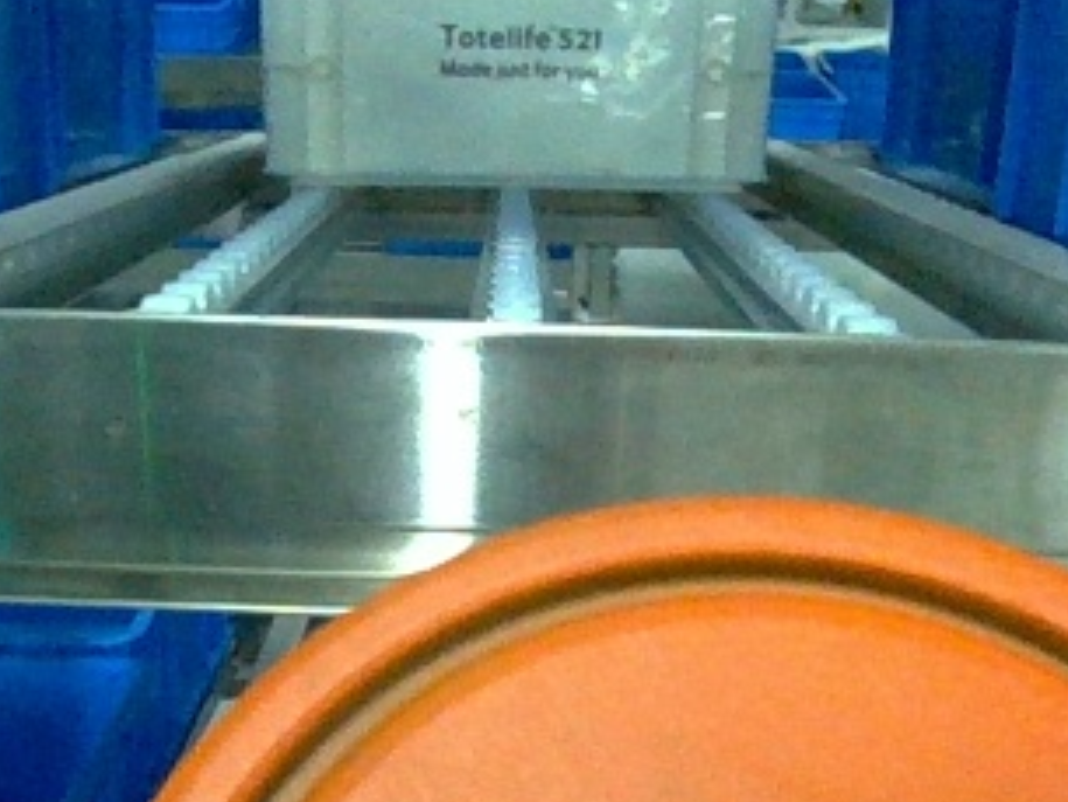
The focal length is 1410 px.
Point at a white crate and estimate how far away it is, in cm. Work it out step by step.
Position in the image: (498, 22)
Opposite edges: (263, 22), (774, 27)
Size in pixels = √((774 - 263)² + (27 - 22)²) = 511 px
Physical size ≈ 37.0 cm
Depth = focal length · physical size / size in pixels = 1410 · 37.0 / 511 = 102.1 cm
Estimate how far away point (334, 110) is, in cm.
105.7
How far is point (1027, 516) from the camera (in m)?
0.455
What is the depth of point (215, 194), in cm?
98.9
